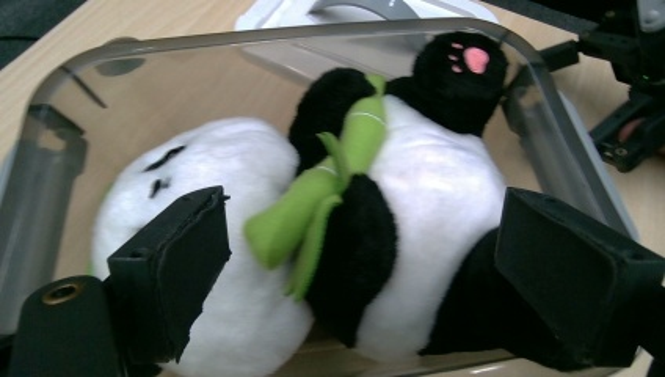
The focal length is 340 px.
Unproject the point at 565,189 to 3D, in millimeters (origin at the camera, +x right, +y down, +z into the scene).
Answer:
(106, 0, 153)

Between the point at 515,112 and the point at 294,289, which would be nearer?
the point at 294,289

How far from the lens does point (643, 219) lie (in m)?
0.268

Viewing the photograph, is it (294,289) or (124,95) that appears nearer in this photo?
(294,289)

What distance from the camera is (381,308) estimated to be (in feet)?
0.470

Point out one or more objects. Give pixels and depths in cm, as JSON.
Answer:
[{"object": "bin", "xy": [47, 157], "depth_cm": 14.8}]

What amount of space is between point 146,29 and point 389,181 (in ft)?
1.092

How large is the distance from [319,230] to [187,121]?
0.125 meters

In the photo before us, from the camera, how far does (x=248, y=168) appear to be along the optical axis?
0.151 metres

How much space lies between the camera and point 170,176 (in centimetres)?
14.7

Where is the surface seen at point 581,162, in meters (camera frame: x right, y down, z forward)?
(0.109, -0.011, 0.148)

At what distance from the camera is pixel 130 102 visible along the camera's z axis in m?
0.183

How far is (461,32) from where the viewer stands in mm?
169

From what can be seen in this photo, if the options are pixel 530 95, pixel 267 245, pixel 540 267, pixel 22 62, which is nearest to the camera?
pixel 540 267

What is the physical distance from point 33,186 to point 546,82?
23.2 centimetres

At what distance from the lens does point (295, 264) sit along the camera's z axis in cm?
14.1

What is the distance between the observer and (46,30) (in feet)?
3.990

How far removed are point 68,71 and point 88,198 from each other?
0.199 feet
